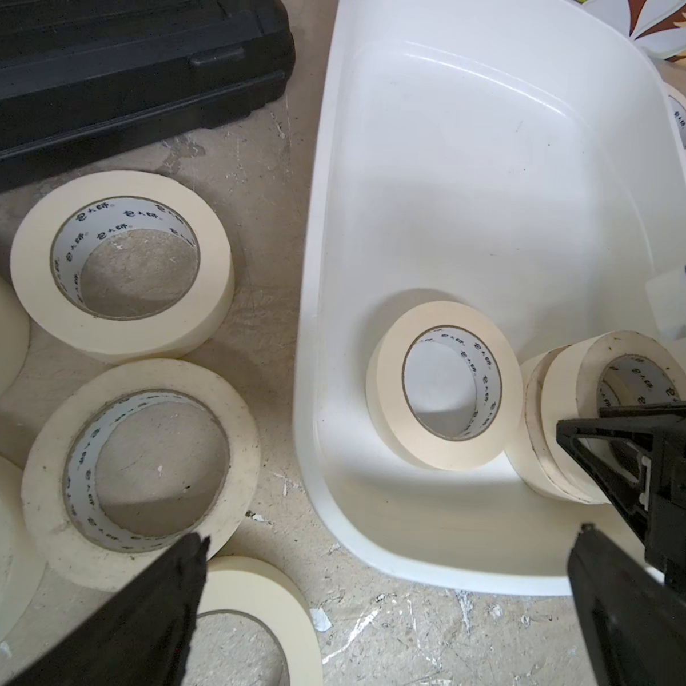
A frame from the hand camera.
If the aim is to nudge the art tape roll at <110, 203> so it ends up further from the masking tape roll at <449, 324>, should the gripper contact the art tape roll at <110, 203> on its right or left side from the camera's perspective?
Options: left | right
right
If the art tape roll at <110, 203> were pulled directly toward the masking tape roll at <449, 324>, would it move to the left or right in the image?
Options: right | left
right
Does the part of the black case at <3, 91> fall inside the right half of the frame?
Options: no | yes
no
Where would you grab the black case at <3, 91>, its left or right side, to pull it in toward the middle of the image?
Options: right | left
right
